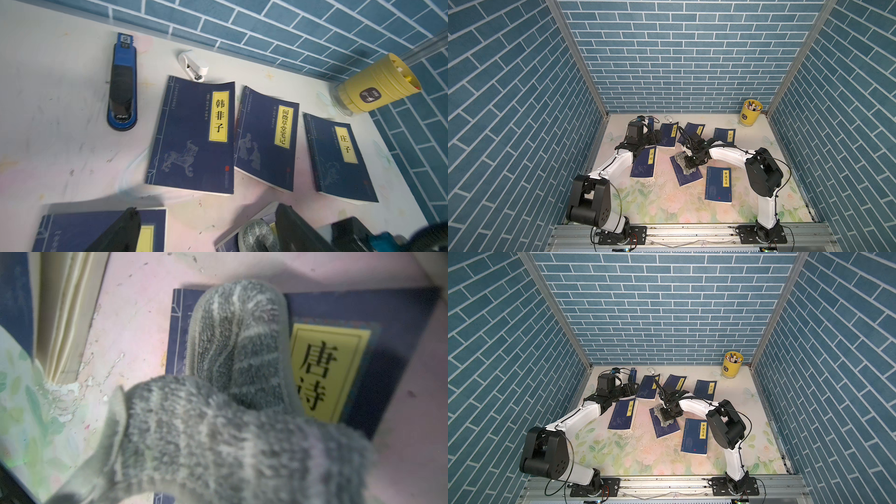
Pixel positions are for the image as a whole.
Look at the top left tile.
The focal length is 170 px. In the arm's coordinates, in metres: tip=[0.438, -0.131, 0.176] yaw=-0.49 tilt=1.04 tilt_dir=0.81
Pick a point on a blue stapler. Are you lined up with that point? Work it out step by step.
Blue stapler: pixel (123, 85)
Where the gripper would land, going straight down: (166, 211)
Offset right in the picture ≈ -0.073 m
Offset up in the picture ≈ 0.133 m
Picture right, in the arm's axes = (cos(yaw), sin(yaw)) = (cos(-0.49), sin(-0.49)) = (0.882, -0.471)
Picture up, in the arm's axes = (-sin(yaw), cos(yaw)) = (0.471, 0.882)
Move = offset right · picture right + offset up · picture up = -0.073 · (0.882, -0.471) + 0.133 · (0.471, 0.882) = (-0.002, 0.152) m
Target = tip + move = (0.438, -0.131) + (-0.002, 0.152) = (0.436, 0.021) m
Length of the move = √((-0.002)² + 0.152²) = 0.152 m
Lined up (within 0.02 m)? 0.152 ≥ 0.02, so no
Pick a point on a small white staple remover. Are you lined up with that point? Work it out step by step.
Small white staple remover: pixel (193, 66)
Where the gripper would land, going straight down: (166, 211)
Offset right in the picture ≈ 0.026 m
Offset up in the picture ≈ 0.225 m
Picture right, in the arm's axes = (cos(yaw), sin(yaw)) = (cos(-0.49), sin(-0.49)) = (0.882, -0.471)
Picture up, in the arm's axes = (-sin(yaw), cos(yaw)) = (0.471, 0.882)
Move = offset right · picture right + offset up · picture up = 0.026 · (0.882, -0.471) + 0.225 · (0.471, 0.882) = (0.129, 0.186) m
Target = tip + move = (0.438, -0.131) + (0.129, 0.186) = (0.567, 0.055) m
Length of the move = √(0.129² + 0.186²) = 0.226 m
Lined up (within 0.02 m)? 0.226 ≥ 0.02, so no
